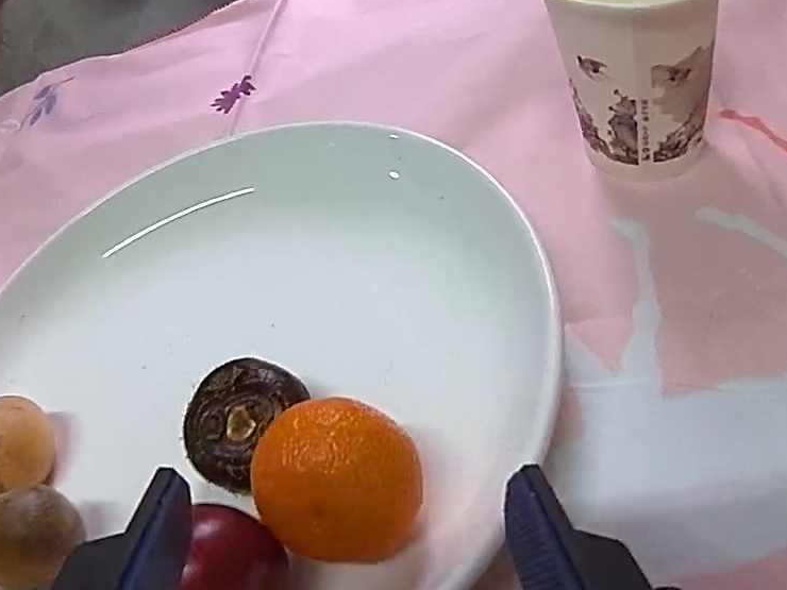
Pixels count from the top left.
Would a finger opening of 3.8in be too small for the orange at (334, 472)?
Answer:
No.
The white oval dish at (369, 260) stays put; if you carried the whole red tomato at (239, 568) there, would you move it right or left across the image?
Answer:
Right.
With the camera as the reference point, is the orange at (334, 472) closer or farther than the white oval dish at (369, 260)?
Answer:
Closer.
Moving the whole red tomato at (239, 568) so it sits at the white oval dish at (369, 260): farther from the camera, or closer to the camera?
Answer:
Farther.
